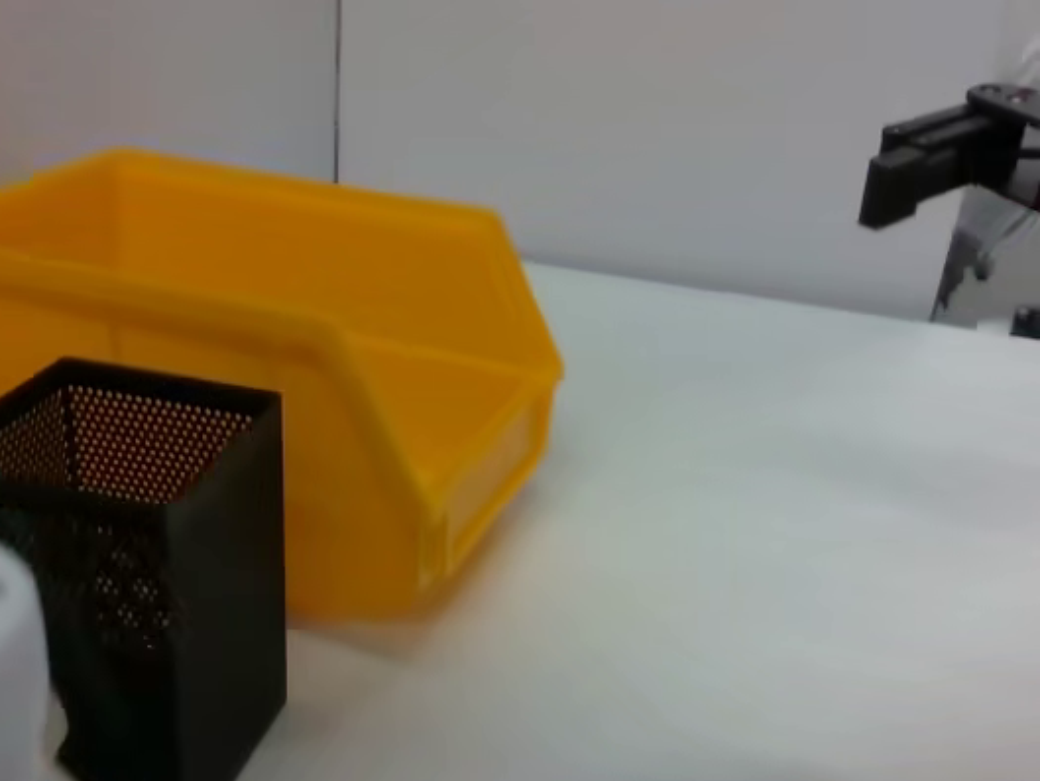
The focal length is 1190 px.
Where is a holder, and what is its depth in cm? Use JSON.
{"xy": [118, 593], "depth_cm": 29.5}
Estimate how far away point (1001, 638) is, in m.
0.44
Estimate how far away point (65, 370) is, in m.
0.36
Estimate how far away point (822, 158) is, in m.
0.73
